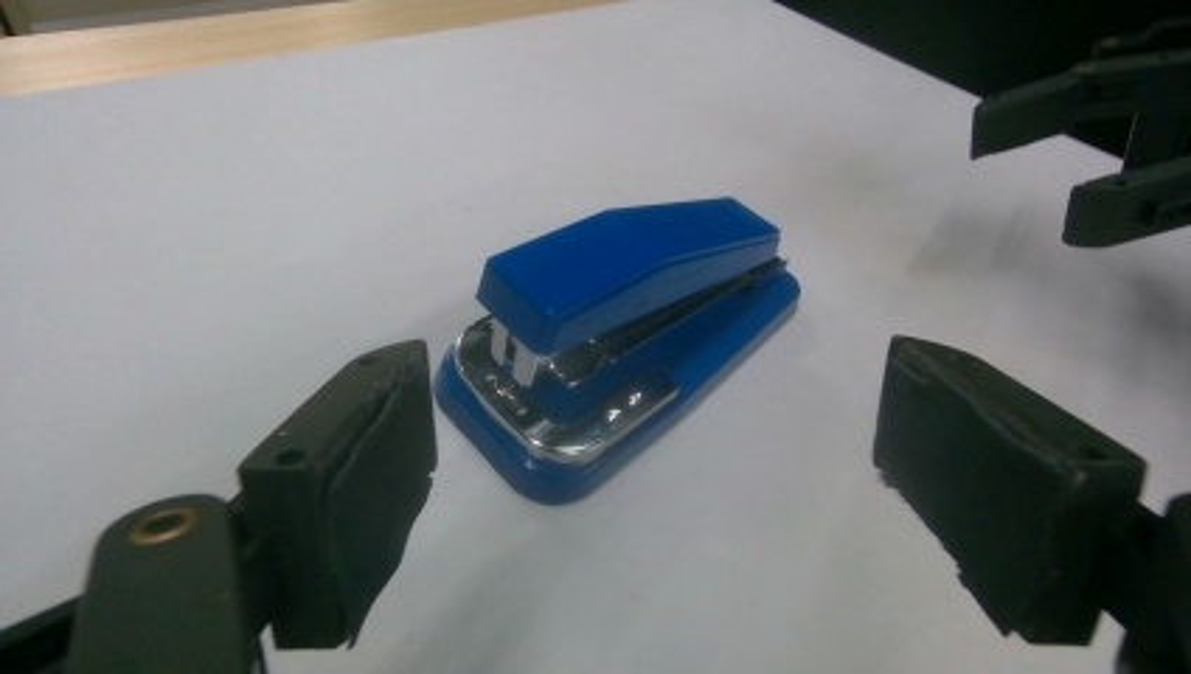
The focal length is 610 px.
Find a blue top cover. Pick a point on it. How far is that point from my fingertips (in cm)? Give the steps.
Where the fingertips would meet: pixel (647, 377), depth ≈ 11.4 cm
Blue top cover: pixel (622, 262), depth ≈ 14.6 cm
Ahead = object depth − fingertip depth = 14.6 − 11.4 = 3.2 cm
Right of the fingertips ≈ -0.3 cm
Down from the fingertips ≈ -2.5 cm
Straight-line distance = √(ahead² + right² + down²) = √(3.2² + (-0.3)² + (-2.5)²) = 4.1 cm
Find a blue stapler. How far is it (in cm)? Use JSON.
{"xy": [633, 301], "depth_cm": 15.2}
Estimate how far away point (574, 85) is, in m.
0.331
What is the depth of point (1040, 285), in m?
0.282
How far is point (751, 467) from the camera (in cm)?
18.1
